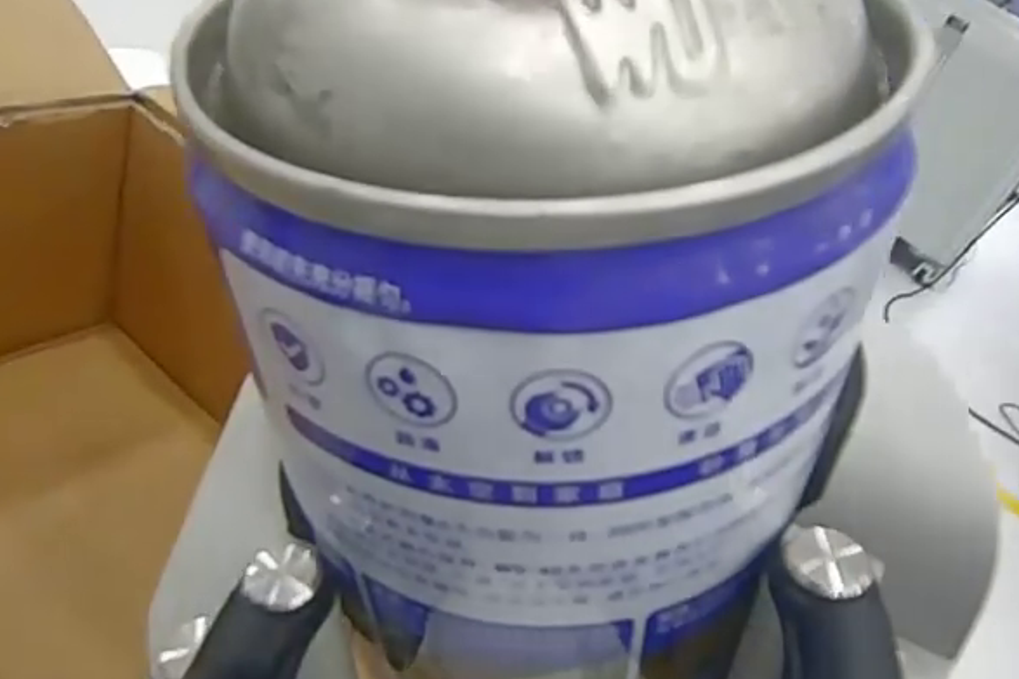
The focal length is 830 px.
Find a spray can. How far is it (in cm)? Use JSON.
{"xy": [556, 157], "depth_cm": 5.8}
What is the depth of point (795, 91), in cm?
6.1
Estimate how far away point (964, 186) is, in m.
3.162
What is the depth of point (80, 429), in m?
0.451
